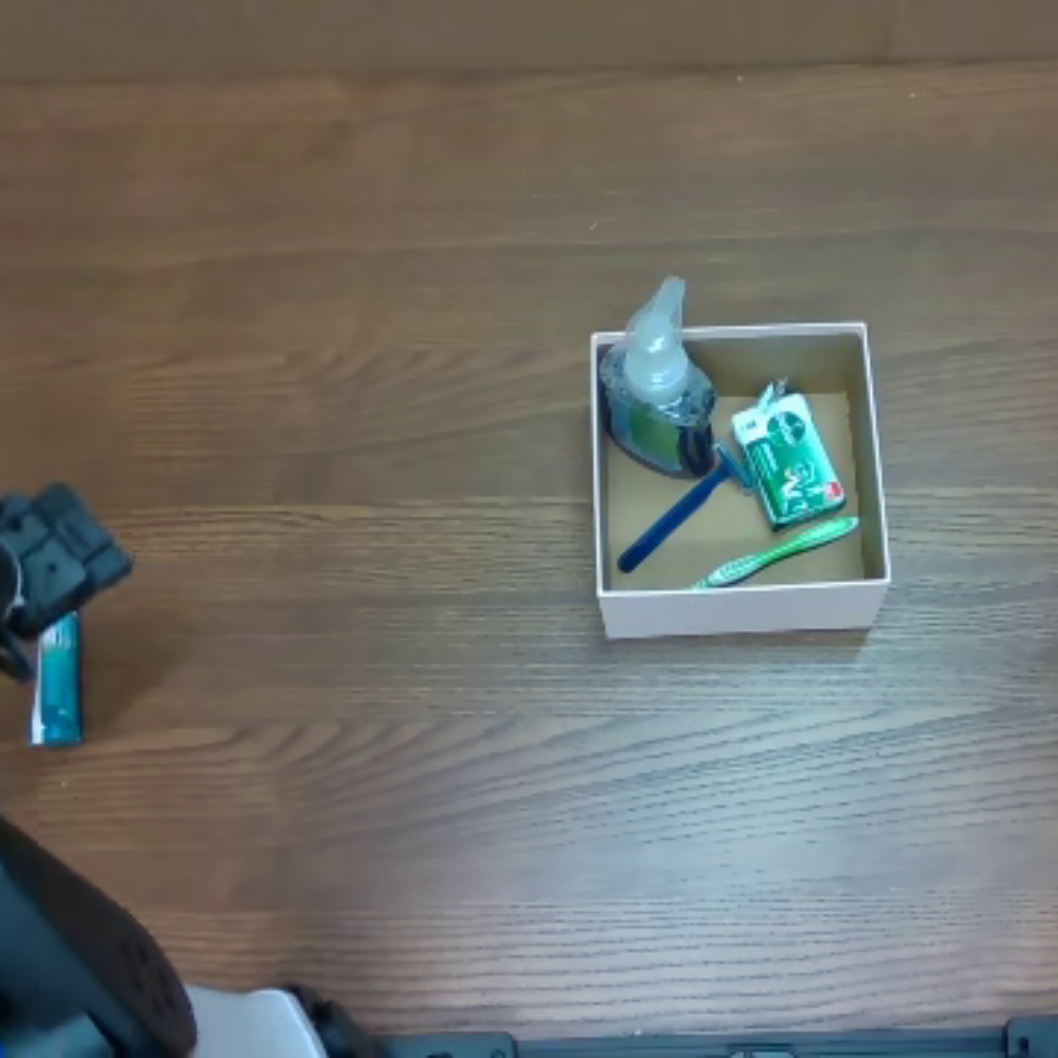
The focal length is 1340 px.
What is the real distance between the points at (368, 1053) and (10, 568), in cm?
31.7
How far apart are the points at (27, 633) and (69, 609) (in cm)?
2.5
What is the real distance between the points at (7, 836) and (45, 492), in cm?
38.4
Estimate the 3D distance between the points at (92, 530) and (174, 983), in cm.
34.0
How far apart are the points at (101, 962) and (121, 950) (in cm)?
2.3
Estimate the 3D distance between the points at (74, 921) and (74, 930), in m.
0.005
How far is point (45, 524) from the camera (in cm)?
72.6
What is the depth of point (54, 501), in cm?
75.6
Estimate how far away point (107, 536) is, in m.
0.750
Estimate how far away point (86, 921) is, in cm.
44.4
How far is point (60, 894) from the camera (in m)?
0.436
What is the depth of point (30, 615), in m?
0.713
